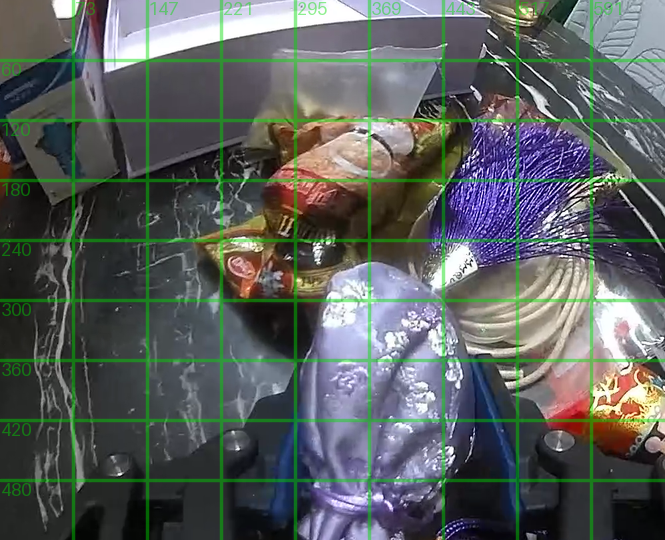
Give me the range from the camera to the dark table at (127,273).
6 in
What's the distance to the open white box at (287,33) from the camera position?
7 in
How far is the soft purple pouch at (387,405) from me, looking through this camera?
3 in
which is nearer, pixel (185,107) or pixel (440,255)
Pixel (440,255)
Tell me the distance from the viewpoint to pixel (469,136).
5 in
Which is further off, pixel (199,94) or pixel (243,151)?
Pixel (243,151)
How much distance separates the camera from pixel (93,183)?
7 in
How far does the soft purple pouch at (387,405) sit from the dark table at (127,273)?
5 in
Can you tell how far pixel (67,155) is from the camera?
6 in
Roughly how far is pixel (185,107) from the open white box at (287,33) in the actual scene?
2 in
